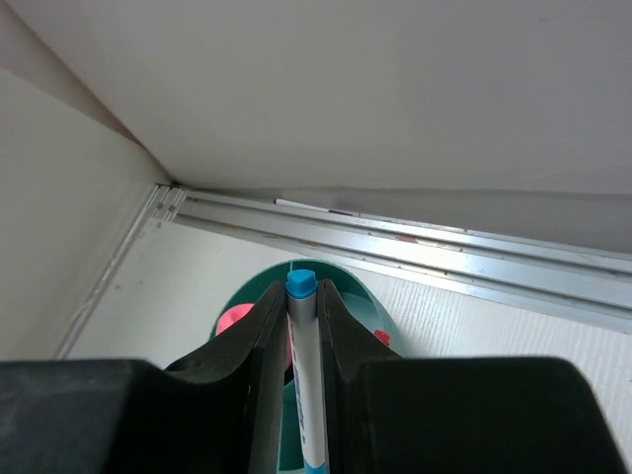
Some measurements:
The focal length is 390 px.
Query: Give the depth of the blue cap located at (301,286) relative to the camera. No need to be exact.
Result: 13 cm.
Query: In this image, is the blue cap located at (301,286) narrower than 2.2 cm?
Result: Yes.
